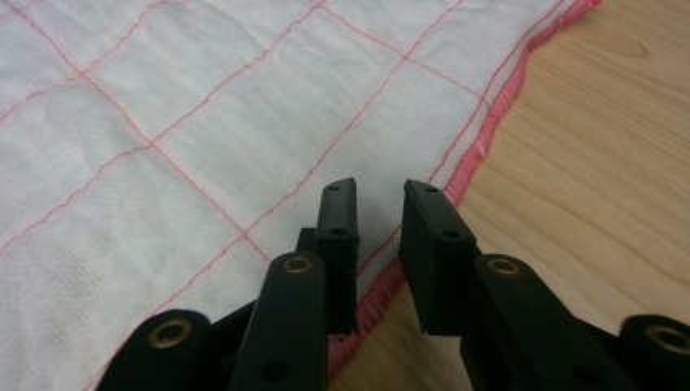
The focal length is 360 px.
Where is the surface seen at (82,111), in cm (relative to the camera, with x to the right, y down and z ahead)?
(-12.0, -3.8, 16.0)

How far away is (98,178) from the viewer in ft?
0.472

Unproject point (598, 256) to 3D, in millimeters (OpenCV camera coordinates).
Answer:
(96, 23, 132)

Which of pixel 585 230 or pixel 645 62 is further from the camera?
pixel 645 62

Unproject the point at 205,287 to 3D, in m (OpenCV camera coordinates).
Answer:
(-0.050, 0.033, 0.127)

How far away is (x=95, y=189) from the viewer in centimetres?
14.2

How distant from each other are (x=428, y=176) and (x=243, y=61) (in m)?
0.106

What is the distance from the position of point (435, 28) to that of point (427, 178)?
0.282 feet

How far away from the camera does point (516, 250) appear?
0.134 meters

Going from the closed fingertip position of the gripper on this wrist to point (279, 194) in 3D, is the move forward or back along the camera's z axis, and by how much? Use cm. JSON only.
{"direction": "forward", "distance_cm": 3.2}

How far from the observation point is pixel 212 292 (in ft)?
0.413

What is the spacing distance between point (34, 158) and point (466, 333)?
180mm

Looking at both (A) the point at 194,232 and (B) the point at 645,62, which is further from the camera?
(B) the point at 645,62

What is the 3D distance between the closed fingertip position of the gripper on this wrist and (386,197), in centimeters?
3.2

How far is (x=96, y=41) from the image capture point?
181 mm

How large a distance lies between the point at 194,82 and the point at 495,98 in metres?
0.142

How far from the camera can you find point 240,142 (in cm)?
15.3

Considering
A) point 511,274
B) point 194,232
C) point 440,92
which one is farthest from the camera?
point 440,92

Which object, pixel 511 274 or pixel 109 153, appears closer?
pixel 511 274

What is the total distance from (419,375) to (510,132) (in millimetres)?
109

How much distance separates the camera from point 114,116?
0.526ft

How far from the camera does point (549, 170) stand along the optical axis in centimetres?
14.9

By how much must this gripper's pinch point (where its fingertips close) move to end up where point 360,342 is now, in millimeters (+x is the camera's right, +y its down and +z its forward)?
(-3, 45, 11)

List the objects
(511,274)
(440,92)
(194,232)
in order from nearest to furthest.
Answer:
(511,274)
(194,232)
(440,92)

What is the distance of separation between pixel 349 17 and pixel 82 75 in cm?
13.6

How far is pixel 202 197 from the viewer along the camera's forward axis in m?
0.142

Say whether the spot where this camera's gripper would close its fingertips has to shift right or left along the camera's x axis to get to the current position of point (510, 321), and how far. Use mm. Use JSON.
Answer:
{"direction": "right", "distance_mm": 17}
